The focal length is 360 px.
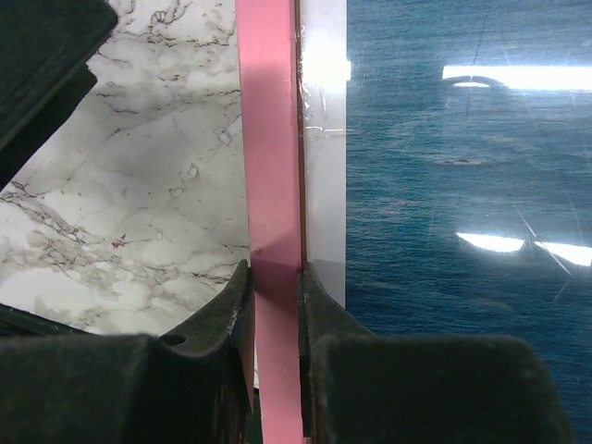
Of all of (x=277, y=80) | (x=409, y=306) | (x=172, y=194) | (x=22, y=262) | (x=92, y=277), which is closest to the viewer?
(x=277, y=80)

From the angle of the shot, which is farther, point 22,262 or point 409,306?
point 22,262

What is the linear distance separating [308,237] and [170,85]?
0.368 ft

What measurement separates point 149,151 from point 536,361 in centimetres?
20.6

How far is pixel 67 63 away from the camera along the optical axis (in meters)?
0.072

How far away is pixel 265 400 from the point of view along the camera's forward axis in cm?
16.4

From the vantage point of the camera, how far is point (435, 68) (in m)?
0.125

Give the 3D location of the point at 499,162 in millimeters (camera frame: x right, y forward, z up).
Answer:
(71, 127, 22)

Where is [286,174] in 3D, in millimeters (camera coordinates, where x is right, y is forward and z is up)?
(-5, 132, 18)

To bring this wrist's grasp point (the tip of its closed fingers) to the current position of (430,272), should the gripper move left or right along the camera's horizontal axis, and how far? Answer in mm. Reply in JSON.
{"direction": "right", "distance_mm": 57}

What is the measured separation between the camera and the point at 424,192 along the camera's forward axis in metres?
0.135

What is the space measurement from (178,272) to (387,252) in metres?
0.131

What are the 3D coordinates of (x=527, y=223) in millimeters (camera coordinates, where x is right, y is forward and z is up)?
(82, 129, 1)

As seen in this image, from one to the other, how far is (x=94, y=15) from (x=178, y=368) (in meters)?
0.074

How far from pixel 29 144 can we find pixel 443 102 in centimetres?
16.4

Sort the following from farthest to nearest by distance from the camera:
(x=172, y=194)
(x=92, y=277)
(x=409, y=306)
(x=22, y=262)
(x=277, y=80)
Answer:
(x=22, y=262) > (x=92, y=277) > (x=172, y=194) > (x=409, y=306) > (x=277, y=80)

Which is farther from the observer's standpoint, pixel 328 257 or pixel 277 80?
pixel 328 257

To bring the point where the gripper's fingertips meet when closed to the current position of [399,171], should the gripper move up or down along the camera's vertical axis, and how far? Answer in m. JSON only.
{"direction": "up", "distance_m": 0.039}

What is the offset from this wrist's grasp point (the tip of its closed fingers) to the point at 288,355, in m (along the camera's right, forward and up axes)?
(0.001, 0.004, -0.036)

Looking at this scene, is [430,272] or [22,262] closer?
[430,272]

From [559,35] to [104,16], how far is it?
5.70 inches

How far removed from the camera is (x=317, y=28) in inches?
5.04

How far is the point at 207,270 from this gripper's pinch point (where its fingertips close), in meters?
0.076

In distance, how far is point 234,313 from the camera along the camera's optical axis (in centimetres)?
9.2

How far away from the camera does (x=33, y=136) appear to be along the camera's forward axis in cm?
14.8

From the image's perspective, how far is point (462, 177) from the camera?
0.427ft

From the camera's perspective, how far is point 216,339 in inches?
2.88
